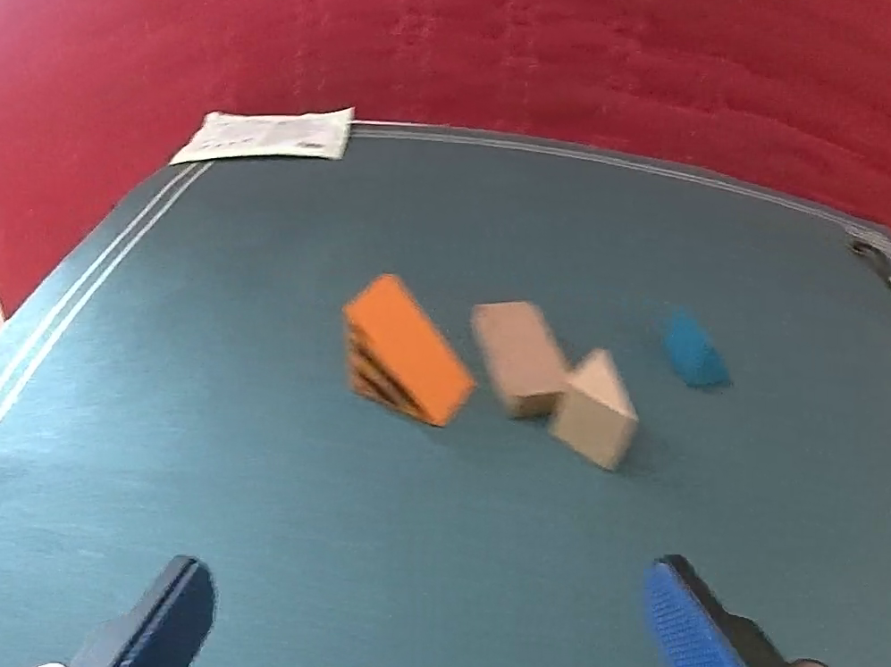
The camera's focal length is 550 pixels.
Give the depth of the tan triangular block relative to the camera. Measure in inches. No need to be exact. Say it as you would aloud.
=> Eight inches.
Give the depth of the paper sheet relative to the camera. Measure in inches. No need to be exact. Say it as you would aloud.
=> Seventeen inches.
Give the depth of the orange wedge at x=407, y=362 relative to the camera. Measure in inches. No need to be exact. Say it as you would aloud.
=> Eight inches.
Give the depth of the blue wedge at x=693, y=353 relative to the camera. Measure in inches. No need to be exact. Say it as you would aloud.
=> Nine inches.
Give the depth of the tan brick relative to the camera. Measure in inches. No need to be exact. Say it as you would aloud.
=> Nine inches.
What gripper opening do I need for the tan triangular block (inches)? No need to be exact. Say it as you would aloud.
=> One inch.
how long the orange wedge at x=407, y=362 in real life
Measure in inches. No need to be exact. Say it as you would aloud.
=> Two inches.
